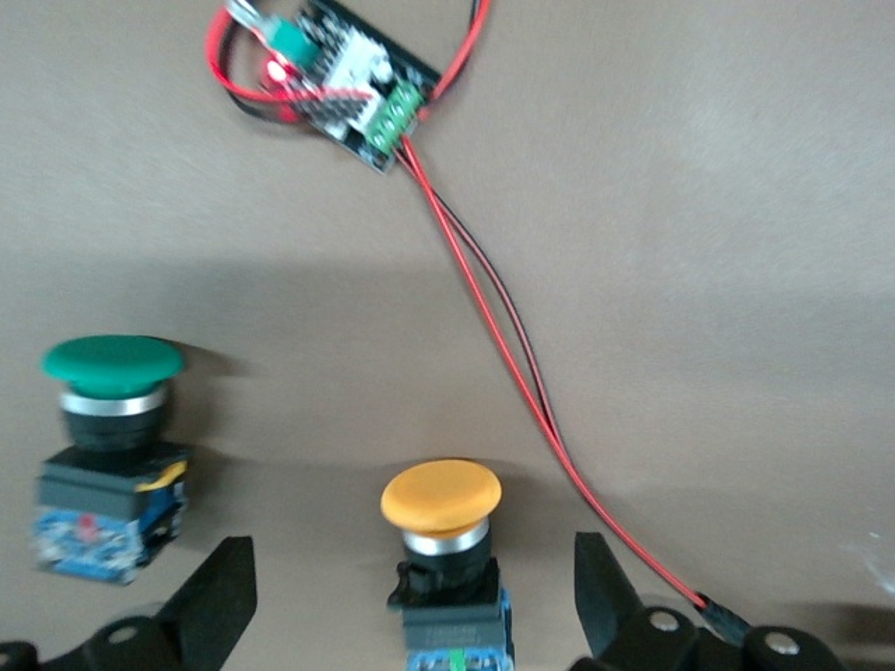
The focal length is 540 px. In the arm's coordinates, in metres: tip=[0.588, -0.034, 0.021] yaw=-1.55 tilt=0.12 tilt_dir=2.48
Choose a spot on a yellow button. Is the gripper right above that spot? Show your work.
Yellow button: pixel (444, 561)
Spot straight below the gripper: (420, 536)
Error right in the picture ≈ 0.007 m
Error up in the picture ≈ -0.009 m
Picture right, in the arm's axes = (cos(yaw), sin(yaw)) = (cos(-1.55), sin(-1.55)) = (0.021, -1.000)
Picture up, in the arm's axes = (-sin(yaw), cos(yaw)) = (1.000, 0.021)
Move = error right · picture right + error up · picture up = 0.007 · (0.021, -1.000) + (-0.009) · (1.000, 0.021) = (-0.009, -0.007) m
New position = tip + move = (0.588, -0.034) + (-0.009, -0.007) = (0.579, -0.041) m
Distance to move = √((-0.009)² + (-0.007)²) = 0.011 m
Lined up (within 0.02 m)? 0.011 < 0.02, so yes
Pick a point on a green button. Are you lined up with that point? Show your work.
Green button: pixel (111, 453)
Spot straight below the gripper: (420, 536)
Error right in the picture ≈ -0.104 m
Error up in the picture ≈ 0.024 m
Picture right, in the arm's axes = (cos(yaw), sin(yaw)) = (cos(-1.55), sin(-1.55)) = (0.021, -1.000)
Picture up, in the arm's axes = (-sin(yaw), cos(yaw)) = (1.000, 0.021)
Move = error right · picture right + error up · picture up = -0.104 · (0.021, -1.000) + 0.024 · (1.000, 0.021) = (0.022, 0.105) m
New position = tip + move = (0.588, -0.034) + (0.022, 0.105) = (0.610, 0.071) m
Distance to move = √(0.022² + 0.105²) = 0.107 m
Lined up (within 0.02 m)? 0.107 ≥ 0.02, so no
